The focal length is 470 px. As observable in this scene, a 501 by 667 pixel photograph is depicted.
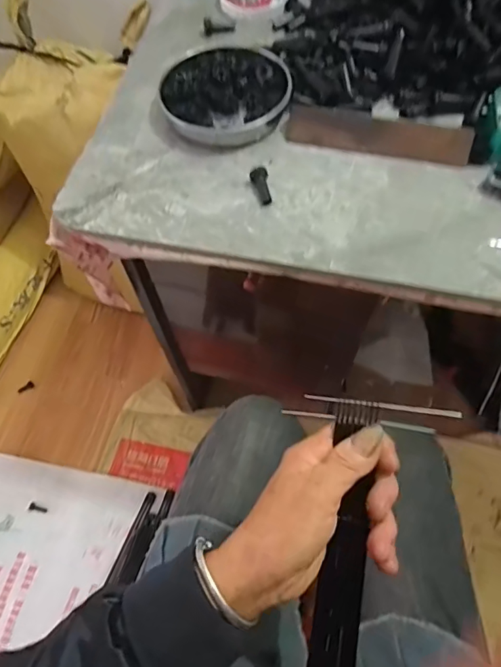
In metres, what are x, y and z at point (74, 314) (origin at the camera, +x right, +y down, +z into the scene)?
(-0.491, -0.054, 1.320)

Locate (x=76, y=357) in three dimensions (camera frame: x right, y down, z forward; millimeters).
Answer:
(-465, 64, 1266)

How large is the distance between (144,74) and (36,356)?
0.93 metres

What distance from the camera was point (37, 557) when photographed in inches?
41.07

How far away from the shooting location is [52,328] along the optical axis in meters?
1.30

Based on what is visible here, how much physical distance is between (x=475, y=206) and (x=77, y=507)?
102.0 centimetres

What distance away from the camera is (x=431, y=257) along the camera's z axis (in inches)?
16.85

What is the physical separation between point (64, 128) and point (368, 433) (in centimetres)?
80.7

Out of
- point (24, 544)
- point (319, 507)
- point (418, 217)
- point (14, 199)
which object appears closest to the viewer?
point (319, 507)

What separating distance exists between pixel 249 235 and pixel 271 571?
0.29m

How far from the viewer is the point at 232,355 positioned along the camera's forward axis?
42.43 inches

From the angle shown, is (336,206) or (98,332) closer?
(336,206)

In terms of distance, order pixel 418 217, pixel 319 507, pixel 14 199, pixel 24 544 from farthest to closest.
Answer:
pixel 14 199
pixel 24 544
pixel 418 217
pixel 319 507

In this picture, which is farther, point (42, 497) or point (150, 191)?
point (42, 497)

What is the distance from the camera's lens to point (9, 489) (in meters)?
1.11

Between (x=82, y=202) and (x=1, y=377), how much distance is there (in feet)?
3.10

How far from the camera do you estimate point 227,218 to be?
454 millimetres

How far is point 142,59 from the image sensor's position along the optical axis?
555mm

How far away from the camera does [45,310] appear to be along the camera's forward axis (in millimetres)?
1331

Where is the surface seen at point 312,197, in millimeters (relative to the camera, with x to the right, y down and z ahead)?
(61, -133, 462)

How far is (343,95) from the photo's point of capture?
50.2 centimetres

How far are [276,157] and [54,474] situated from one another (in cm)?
94.9
